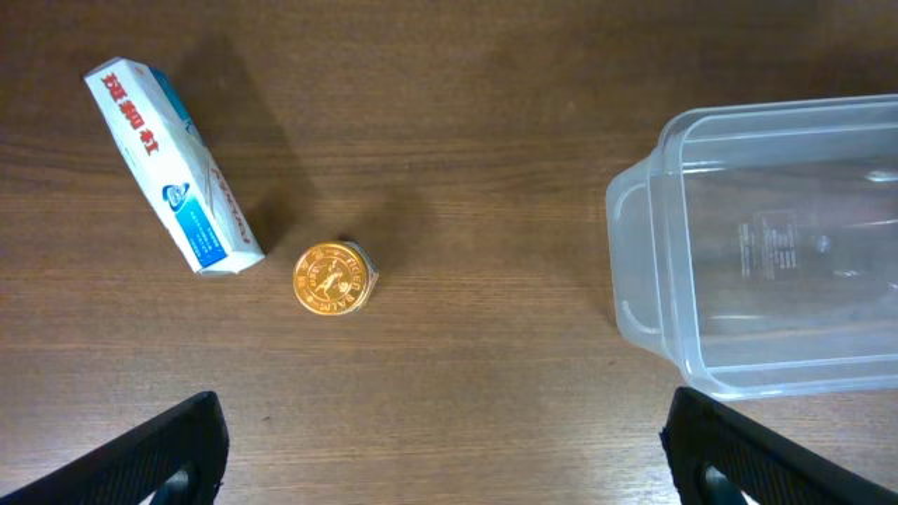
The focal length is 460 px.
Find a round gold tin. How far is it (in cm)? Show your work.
Position in the image: (334, 275)
Edge pixels: (335, 241), (335, 314)
Apparent size = 314 − 241 = 73 px
Actual size ≈ 3.8 cm
Depth = focal length × actual size / apparent size = 460 × 3.8 / 73 = 23.9 cm
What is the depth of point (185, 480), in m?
0.082
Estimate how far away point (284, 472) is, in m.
0.283
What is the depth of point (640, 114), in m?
0.307
